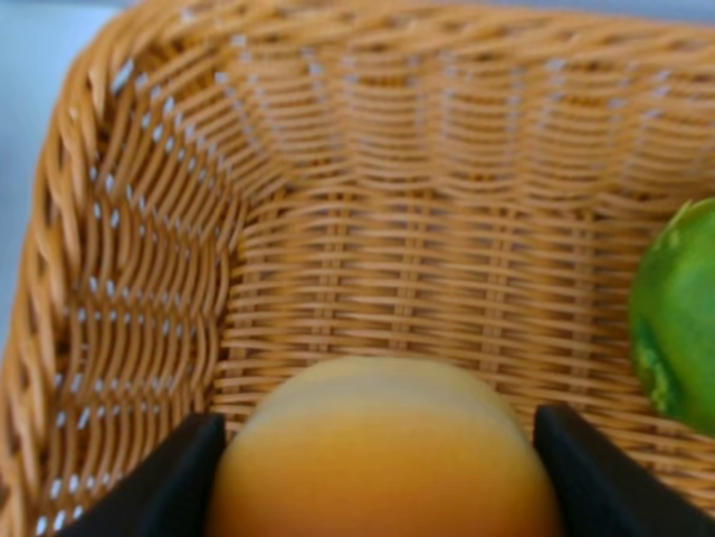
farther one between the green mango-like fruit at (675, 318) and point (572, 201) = Point (572, 201)
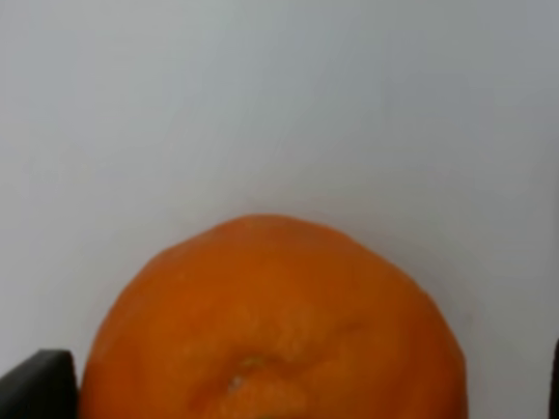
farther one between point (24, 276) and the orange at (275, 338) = Point (24, 276)
